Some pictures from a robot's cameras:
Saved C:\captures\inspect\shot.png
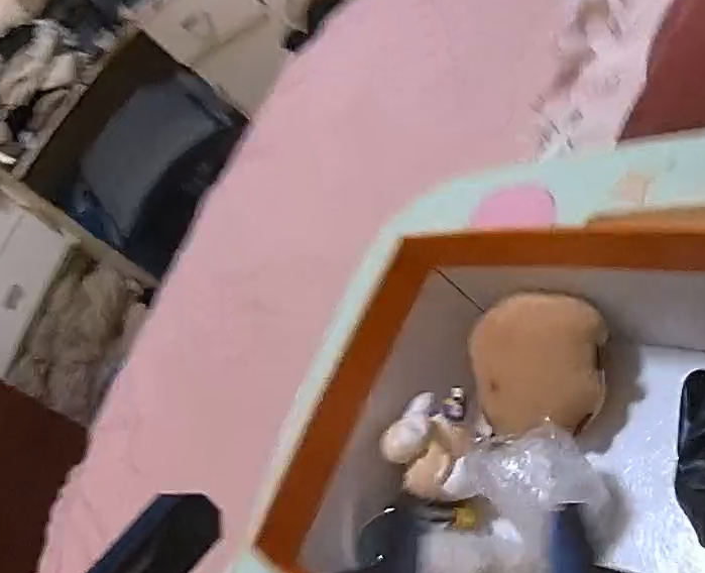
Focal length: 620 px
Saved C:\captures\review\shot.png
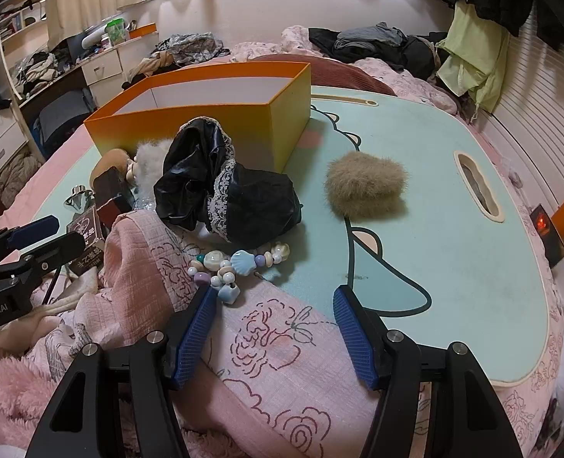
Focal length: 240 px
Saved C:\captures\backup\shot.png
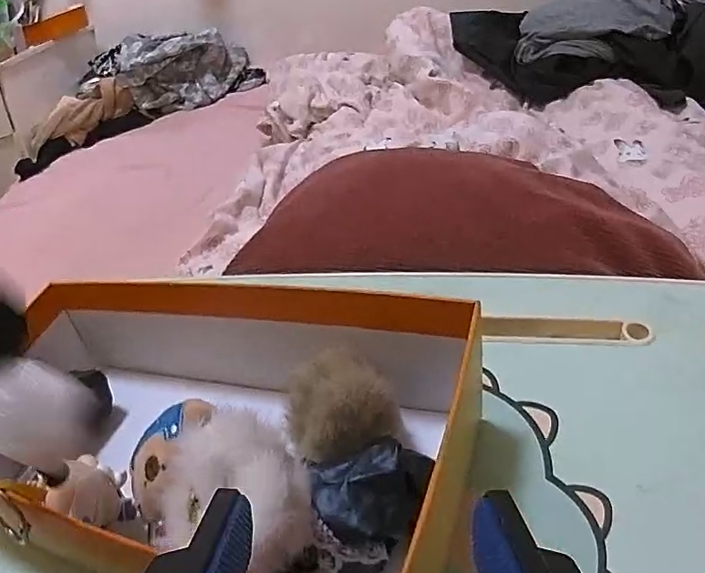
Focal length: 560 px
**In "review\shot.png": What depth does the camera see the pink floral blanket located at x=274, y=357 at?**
That's 0.091 m.

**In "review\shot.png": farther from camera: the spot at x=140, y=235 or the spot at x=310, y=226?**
The spot at x=310, y=226 is more distant.

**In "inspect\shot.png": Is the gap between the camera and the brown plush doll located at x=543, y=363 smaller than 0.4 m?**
yes

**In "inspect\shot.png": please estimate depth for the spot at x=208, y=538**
The depth is 0.174 m.

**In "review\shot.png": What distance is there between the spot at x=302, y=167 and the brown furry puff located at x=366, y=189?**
It comes to 0.071 m.

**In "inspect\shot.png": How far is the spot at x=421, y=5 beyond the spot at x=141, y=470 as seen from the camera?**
Something like 0.235 m.

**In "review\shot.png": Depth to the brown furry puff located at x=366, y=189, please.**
Maybe 0.143 m.

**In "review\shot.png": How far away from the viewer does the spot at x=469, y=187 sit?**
Estimated at 0.178 m.

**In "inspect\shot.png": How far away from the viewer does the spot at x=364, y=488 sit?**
About 0.217 m from the camera.

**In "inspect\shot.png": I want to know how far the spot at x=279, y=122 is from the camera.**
It's about 1.104 m away.

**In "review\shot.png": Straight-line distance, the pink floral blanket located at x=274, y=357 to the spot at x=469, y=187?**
Just about 0.228 m.

